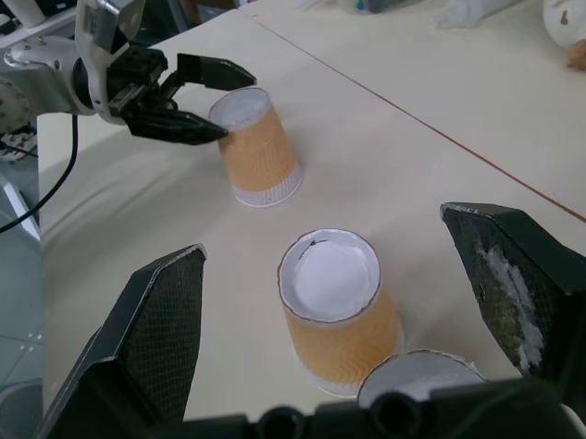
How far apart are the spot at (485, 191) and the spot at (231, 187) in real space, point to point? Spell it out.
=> twenty-two centimetres
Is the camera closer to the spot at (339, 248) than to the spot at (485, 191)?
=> yes
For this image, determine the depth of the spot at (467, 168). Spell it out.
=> thirty-two centimetres
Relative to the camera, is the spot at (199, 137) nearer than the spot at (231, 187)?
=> yes
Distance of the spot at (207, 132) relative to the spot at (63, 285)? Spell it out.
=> eighteen centimetres
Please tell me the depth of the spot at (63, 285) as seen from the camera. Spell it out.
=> thirty-one centimetres
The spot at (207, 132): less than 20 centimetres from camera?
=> no
